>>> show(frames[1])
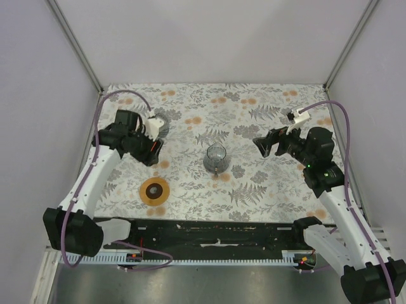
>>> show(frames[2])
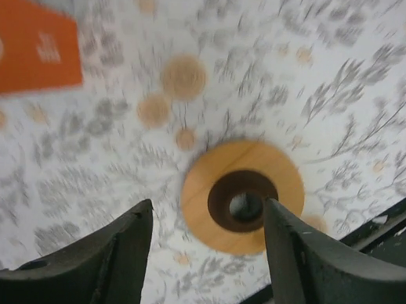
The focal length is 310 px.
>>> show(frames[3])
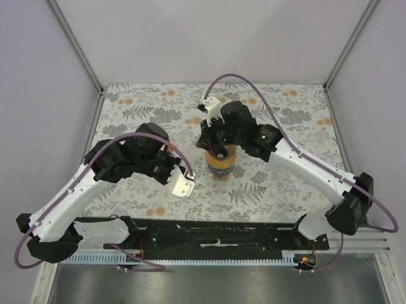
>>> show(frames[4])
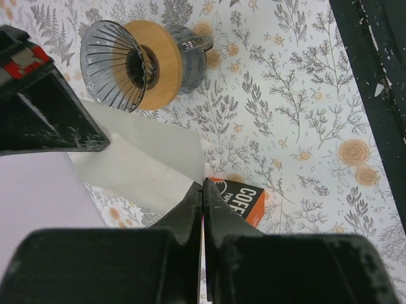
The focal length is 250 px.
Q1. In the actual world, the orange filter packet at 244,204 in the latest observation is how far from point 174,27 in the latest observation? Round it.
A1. ~30 centimeters

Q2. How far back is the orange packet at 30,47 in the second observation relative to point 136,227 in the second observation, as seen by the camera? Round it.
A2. ~7 centimeters

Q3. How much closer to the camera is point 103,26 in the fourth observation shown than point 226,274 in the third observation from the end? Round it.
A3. 4 centimeters

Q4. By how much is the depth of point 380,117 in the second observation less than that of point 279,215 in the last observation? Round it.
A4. 16 centimeters

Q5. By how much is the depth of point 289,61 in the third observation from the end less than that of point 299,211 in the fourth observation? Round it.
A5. 15 centimeters

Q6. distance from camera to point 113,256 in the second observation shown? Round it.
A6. ~9 centimeters

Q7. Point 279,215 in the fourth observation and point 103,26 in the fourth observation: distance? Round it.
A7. ~40 centimeters

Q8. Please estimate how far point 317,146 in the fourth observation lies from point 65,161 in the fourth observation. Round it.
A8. ~66 centimeters

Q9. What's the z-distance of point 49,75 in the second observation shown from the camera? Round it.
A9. ~21 centimeters

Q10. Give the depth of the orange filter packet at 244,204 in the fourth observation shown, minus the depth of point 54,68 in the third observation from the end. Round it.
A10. 18 centimeters

